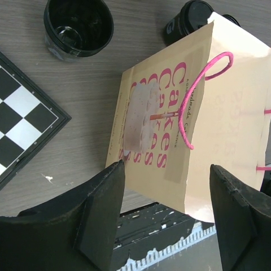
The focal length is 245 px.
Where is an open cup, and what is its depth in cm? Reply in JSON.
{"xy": [78, 25], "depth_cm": 40.1}
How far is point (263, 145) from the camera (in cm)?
31.2
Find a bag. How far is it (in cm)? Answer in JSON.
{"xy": [202, 107], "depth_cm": 25.1}
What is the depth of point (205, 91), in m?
0.254
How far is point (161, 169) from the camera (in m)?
0.290
